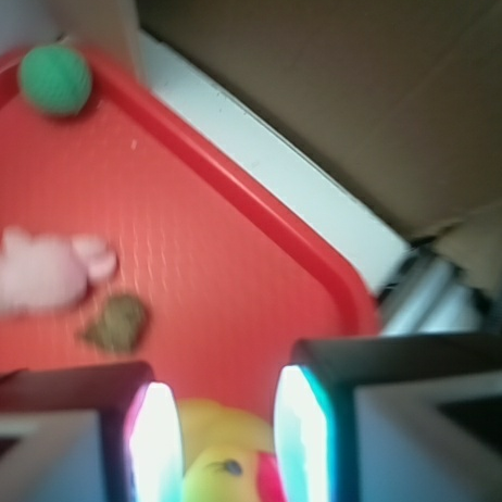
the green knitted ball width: 3.9 centimeters
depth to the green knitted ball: 19.0 centimeters
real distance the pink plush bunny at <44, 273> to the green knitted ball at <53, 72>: 11.1 centimeters
